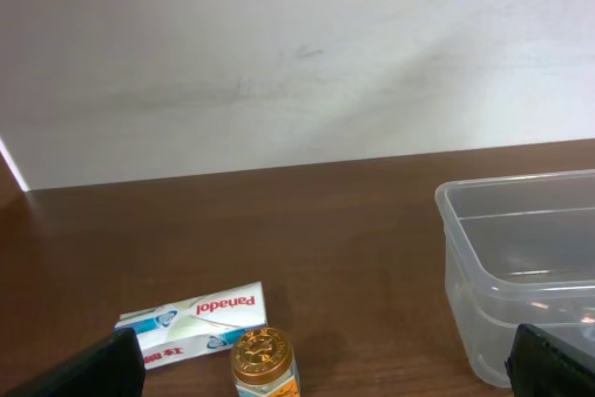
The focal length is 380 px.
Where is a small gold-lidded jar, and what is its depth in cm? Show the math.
Position in the image: (264, 365)
Opposite edges: (235, 381), (295, 367)
Apparent size = sqrt((295 - 235)^2 + (381 - 367)^2) = 62 px
True size ≈ 3.9 cm
Depth = focal length * true size / apparent size = 380 * 3.9 / 62 = 23.9 cm
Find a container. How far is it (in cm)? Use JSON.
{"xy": [575, 244], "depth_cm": 32.4}
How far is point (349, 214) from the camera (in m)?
0.481
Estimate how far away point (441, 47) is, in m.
0.544
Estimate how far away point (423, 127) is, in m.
0.602
